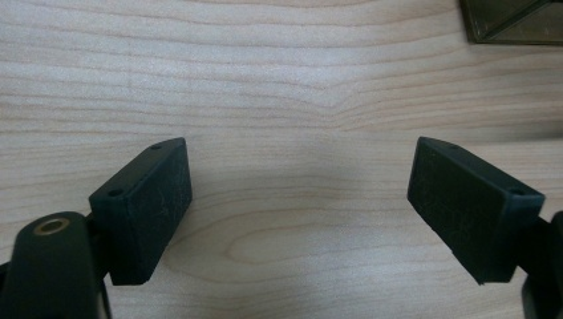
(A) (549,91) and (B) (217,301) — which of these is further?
(A) (549,91)

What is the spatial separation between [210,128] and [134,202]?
53mm

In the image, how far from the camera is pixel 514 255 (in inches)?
2.56

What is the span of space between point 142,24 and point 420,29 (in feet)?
0.41

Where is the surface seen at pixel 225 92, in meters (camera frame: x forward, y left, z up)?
(0.113, 0.022, 0.026)

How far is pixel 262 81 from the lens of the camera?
117 mm

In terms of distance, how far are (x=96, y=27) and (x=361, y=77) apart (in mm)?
107

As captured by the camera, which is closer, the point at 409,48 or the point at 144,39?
the point at 144,39

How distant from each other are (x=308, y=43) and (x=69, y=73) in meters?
0.09

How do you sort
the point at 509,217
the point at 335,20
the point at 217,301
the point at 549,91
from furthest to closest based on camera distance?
1. the point at 549,91
2. the point at 335,20
3. the point at 217,301
4. the point at 509,217

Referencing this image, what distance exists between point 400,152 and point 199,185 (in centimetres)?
8.6

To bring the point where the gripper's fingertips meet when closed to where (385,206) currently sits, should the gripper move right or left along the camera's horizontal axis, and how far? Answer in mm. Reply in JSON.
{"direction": "right", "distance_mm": 34}

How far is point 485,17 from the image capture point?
0.441ft

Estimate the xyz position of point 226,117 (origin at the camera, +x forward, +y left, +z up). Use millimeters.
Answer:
(111, 21, 16)

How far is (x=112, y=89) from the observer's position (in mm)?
103

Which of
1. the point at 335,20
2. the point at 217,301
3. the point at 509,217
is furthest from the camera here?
the point at 335,20

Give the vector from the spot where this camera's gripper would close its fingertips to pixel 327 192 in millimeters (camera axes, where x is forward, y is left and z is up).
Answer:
(4, -8, -7)

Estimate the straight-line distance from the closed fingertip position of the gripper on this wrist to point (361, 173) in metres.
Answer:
0.03

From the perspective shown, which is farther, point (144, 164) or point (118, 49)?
point (118, 49)

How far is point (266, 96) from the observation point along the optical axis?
116 mm

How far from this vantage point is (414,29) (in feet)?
0.45

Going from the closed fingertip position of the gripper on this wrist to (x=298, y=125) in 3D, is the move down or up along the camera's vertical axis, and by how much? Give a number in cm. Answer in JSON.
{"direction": "up", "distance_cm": 2.0}

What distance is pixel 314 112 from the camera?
0.12m

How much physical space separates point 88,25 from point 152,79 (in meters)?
0.03

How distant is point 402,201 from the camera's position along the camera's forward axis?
123mm

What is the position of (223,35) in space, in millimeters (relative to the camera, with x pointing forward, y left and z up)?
(116, 23, 50)

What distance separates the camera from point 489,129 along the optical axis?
0.456 feet
